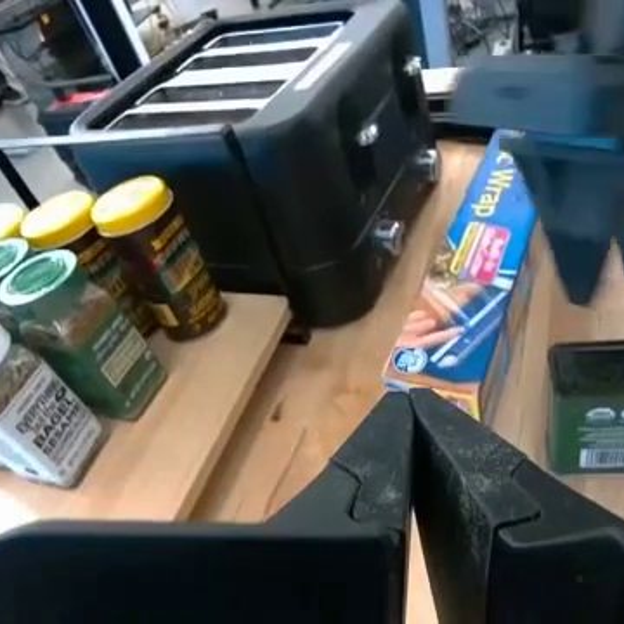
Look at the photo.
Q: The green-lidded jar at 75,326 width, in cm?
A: 4.7 cm
